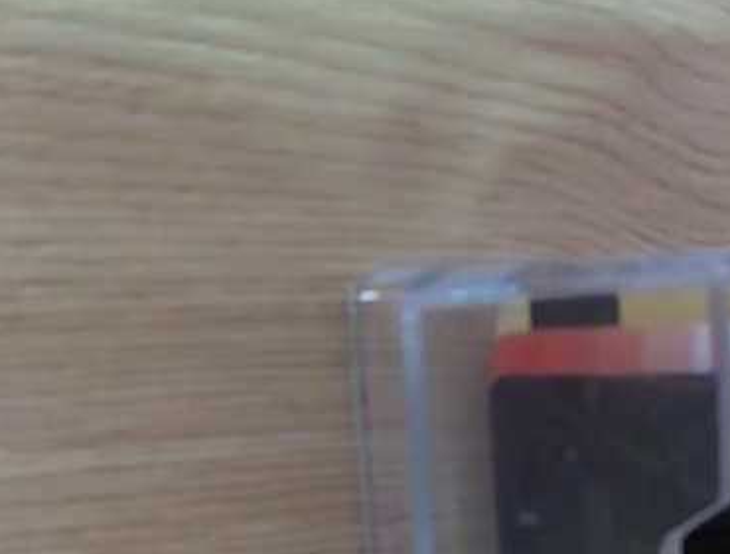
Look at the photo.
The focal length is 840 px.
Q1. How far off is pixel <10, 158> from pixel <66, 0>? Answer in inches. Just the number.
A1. 0.8

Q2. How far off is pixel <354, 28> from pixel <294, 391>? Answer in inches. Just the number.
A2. 1.9

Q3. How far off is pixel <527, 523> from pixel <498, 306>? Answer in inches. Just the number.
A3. 1.1

